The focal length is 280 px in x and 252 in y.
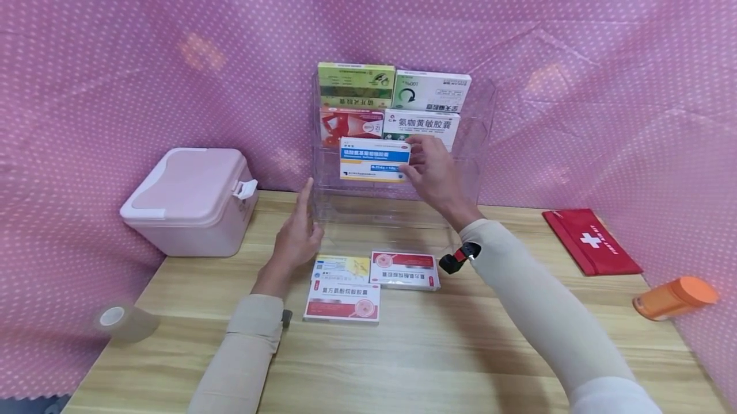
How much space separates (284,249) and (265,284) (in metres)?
0.063

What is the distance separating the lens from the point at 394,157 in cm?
49.6

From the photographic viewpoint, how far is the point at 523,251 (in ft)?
1.191

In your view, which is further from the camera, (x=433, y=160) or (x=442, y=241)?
(x=442, y=241)

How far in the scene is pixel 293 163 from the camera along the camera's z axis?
0.636 metres

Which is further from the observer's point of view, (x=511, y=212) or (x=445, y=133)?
(x=511, y=212)

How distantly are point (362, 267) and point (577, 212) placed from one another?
0.581 metres

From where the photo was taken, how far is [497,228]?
0.381 m

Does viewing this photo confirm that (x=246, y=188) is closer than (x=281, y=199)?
Yes

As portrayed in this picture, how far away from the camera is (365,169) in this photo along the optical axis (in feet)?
1.657

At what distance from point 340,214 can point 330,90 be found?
0.956ft

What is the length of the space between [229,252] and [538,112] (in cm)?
67.9

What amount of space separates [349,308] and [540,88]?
55.7cm

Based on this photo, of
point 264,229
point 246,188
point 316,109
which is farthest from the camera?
point 264,229

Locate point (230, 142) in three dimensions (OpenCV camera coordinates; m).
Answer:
(-0.317, -0.160, 0.610)

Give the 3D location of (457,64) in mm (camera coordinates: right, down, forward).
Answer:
(143, -268, 467)

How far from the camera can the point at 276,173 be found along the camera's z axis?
0.674 meters

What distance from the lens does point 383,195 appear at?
0.713 meters

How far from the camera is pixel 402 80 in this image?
0.460 meters

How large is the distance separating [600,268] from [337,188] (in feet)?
2.048

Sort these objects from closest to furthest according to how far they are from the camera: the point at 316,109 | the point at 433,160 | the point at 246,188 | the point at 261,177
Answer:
the point at 433,160
the point at 316,109
the point at 246,188
the point at 261,177

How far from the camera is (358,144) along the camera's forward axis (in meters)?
0.486

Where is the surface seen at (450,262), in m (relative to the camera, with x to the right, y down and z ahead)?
(0.118, 0.094, 0.427)
